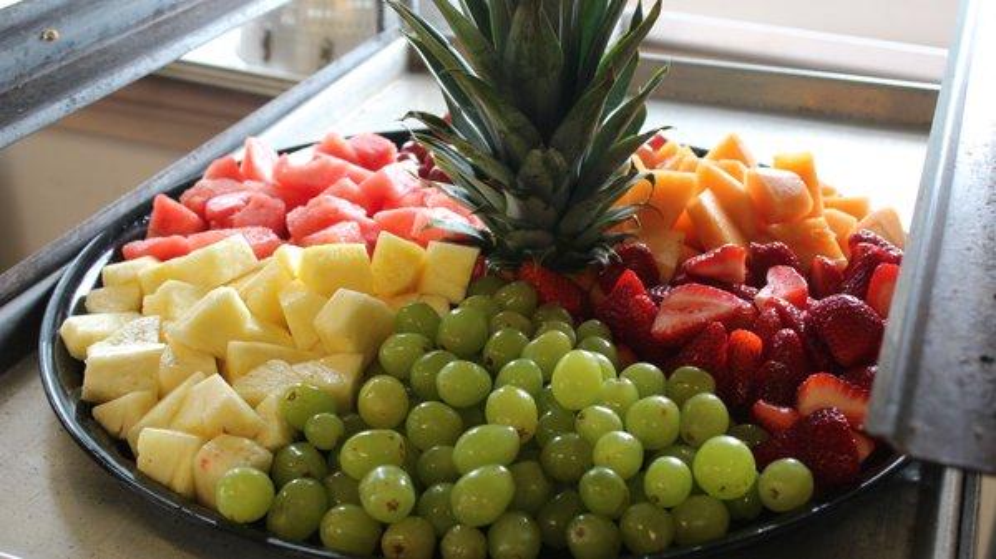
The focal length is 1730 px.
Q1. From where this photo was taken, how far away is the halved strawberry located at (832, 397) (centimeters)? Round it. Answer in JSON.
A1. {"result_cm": 65}

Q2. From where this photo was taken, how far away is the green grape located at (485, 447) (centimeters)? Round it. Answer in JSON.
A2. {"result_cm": 62}

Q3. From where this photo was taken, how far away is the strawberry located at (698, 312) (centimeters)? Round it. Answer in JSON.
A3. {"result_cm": 69}

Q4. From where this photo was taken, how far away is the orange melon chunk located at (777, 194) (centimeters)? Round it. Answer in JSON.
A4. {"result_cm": 77}

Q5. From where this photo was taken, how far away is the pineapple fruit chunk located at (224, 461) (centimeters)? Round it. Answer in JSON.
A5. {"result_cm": 64}

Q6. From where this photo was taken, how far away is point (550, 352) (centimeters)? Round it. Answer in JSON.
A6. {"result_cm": 67}

